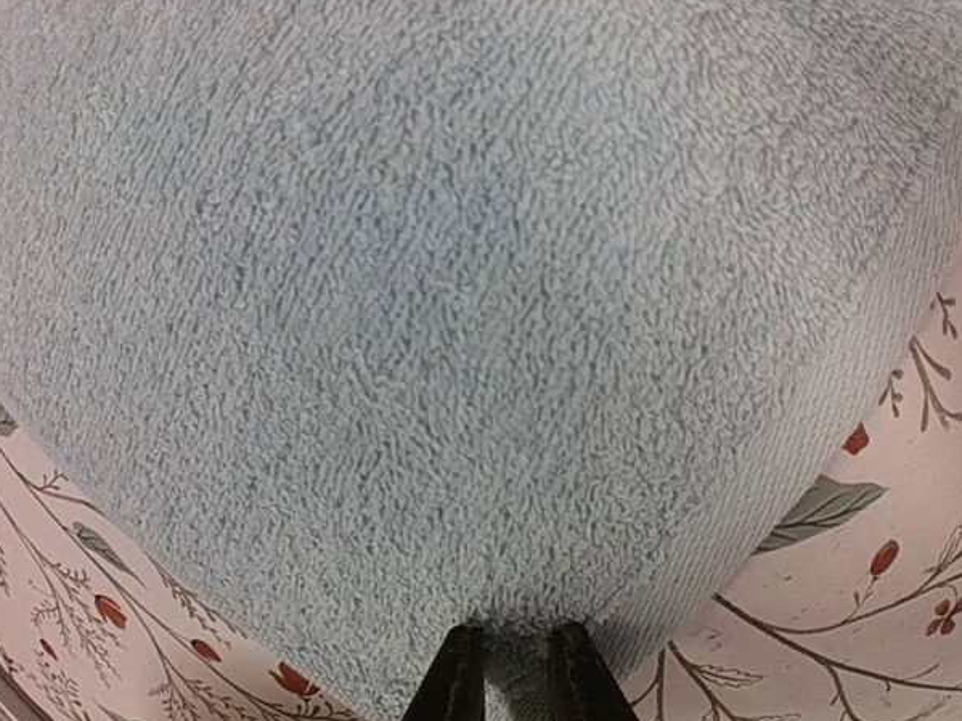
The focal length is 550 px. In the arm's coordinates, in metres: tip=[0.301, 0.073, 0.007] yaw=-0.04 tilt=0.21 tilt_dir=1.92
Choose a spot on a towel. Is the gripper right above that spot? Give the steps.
Towel: pixel (429, 305)
Spot straight below the gripper: (516, 640)
Gap right in the image ~ -0.012 m
Gap up in the image ~ 0.063 m
Image right, in the arm's axes = (cos(yaw), sin(yaw)) = (cos(-0.04), sin(-0.04)) = (0.999, -0.040)
Image up, in the arm's axes = (-sin(yaw), cos(yaw)) = (0.040, 0.999)
Move = gap right * image right + gap up * image up = -0.012 * (0.999, -0.040) + 0.063 * (0.040, 0.999) = (-0.009, 0.063) m
Target = tip + move = (0.301, 0.073) + (-0.009, 0.063) = (0.292, 0.136) m
Distance to move = sqrt((-0.009)**2 + 0.063**2) = 0.064 m
Lined up (within 0.02 m)? 0.064 >= 0.02, so no
